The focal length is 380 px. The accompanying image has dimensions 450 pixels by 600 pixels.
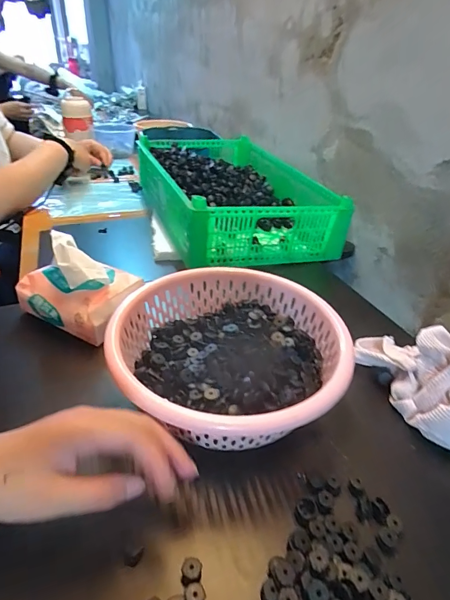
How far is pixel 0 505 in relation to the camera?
0.775 feet

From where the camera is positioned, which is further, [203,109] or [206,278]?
[203,109]

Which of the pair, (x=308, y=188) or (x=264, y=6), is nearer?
(x=308, y=188)

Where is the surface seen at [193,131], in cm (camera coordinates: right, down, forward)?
(-8.7, -46.8, 104.6)

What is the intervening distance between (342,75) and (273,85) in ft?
0.73

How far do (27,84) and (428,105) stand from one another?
1.90 metres

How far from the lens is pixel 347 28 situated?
66.7 cm

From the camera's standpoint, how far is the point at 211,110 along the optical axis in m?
1.29

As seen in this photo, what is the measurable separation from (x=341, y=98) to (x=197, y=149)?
367 mm

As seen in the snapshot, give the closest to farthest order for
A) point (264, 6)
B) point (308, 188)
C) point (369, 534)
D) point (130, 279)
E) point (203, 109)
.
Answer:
point (369, 534), point (130, 279), point (308, 188), point (264, 6), point (203, 109)

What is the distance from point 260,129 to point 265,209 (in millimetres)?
524

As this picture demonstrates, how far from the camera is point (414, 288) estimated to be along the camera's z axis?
2.053 ft

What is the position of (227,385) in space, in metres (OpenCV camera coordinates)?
(0.002, 0.077, 0.342)

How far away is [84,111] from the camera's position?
3.618ft

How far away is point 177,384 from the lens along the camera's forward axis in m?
0.36

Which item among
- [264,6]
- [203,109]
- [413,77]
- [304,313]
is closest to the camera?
[304,313]

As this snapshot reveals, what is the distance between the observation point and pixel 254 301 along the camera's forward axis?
463 mm

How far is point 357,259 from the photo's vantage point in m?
0.75

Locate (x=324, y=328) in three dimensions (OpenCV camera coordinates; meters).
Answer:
(0.106, 0.031, 0.402)

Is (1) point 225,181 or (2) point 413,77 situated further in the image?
(1) point 225,181

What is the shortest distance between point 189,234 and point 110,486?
40.2cm

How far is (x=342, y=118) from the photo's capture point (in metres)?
0.71

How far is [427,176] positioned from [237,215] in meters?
0.29
